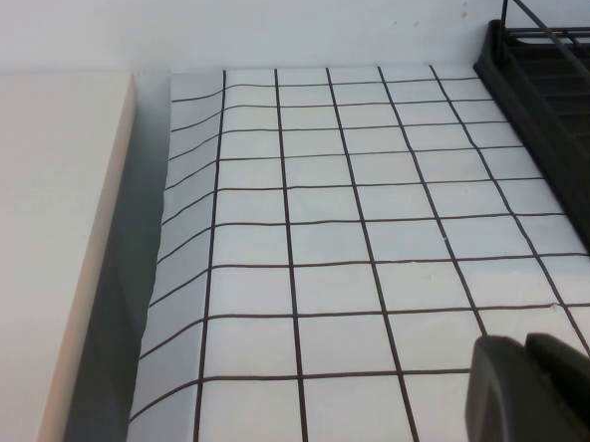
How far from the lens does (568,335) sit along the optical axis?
1.018 feet

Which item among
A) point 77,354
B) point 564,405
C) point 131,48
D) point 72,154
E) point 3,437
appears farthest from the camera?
point 131,48

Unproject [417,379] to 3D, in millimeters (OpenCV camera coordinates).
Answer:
(57, 75, 287)

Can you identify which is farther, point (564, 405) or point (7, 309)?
point (7, 309)

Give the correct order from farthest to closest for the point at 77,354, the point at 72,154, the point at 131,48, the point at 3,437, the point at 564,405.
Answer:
the point at 131,48, the point at 72,154, the point at 77,354, the point at 3,437, the point at 564,405

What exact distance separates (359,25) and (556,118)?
0.198m

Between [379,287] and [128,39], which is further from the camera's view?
[128,39]

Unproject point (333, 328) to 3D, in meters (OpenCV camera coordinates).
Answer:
(0.020, 0.055, 0.311)

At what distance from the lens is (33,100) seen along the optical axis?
0.510 meters

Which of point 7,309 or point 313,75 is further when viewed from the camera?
point 313,75

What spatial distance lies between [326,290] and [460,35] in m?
0.319

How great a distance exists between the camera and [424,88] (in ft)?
1.710

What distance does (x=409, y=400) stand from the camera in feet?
0.911

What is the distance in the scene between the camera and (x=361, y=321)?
1.033ft

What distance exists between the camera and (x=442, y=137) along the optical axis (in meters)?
0.459

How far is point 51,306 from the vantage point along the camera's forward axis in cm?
33.0

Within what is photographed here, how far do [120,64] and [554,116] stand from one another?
364 mm

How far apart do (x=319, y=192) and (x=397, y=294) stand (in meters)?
0.103

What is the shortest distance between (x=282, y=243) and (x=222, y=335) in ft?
0.256

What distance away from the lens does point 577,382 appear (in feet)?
0.310

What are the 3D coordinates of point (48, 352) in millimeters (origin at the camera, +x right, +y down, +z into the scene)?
(-124, 67, 306)

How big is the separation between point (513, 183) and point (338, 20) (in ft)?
0.720

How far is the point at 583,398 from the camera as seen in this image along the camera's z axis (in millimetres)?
91
